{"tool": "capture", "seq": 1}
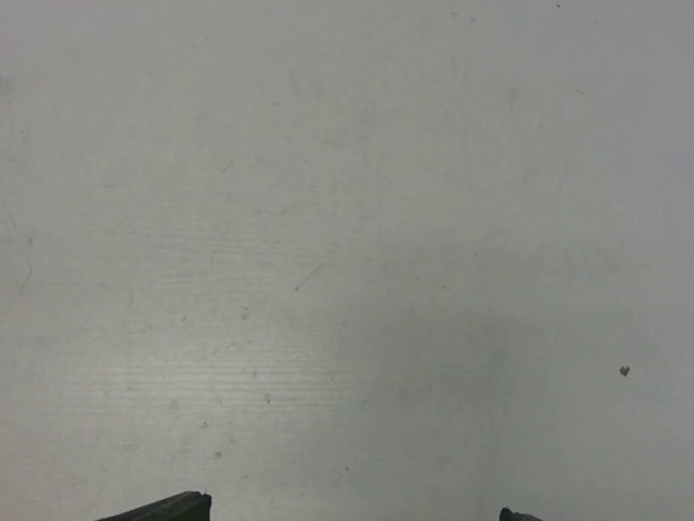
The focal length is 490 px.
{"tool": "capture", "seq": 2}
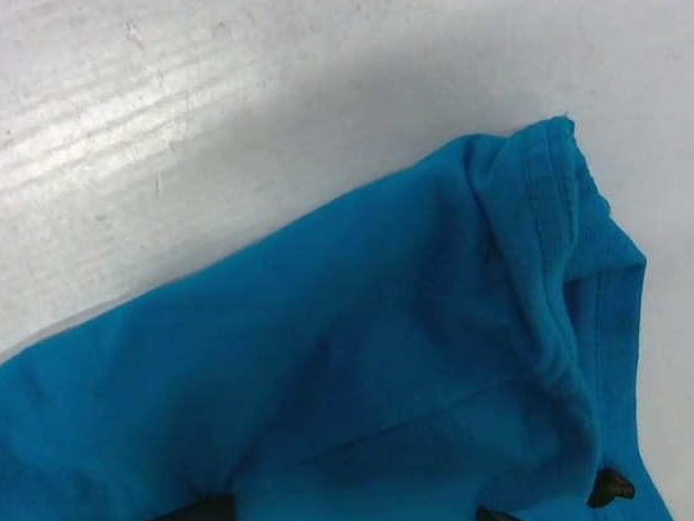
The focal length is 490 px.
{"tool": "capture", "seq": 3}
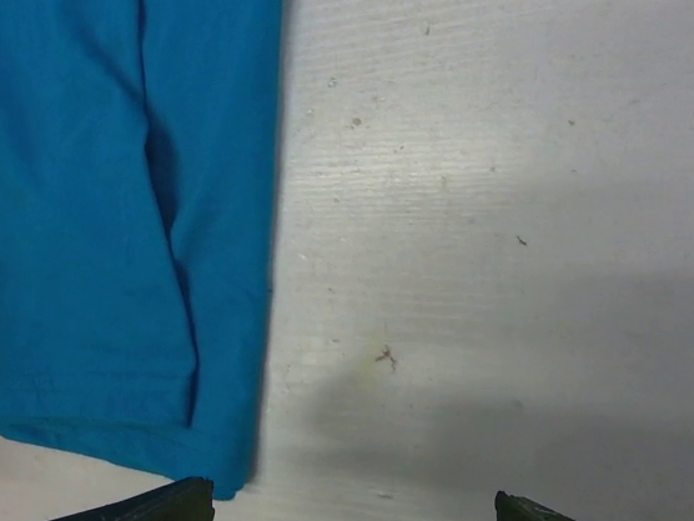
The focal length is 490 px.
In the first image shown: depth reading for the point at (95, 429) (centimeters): 26
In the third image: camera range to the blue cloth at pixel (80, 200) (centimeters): 19
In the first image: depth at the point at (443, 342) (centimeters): 28
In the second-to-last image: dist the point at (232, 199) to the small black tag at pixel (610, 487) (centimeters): 14
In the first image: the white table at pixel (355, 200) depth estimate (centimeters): 31
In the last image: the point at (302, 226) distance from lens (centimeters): 17
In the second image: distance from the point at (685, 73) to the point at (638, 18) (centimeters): 2
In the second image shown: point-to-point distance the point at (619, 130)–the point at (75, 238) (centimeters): 14
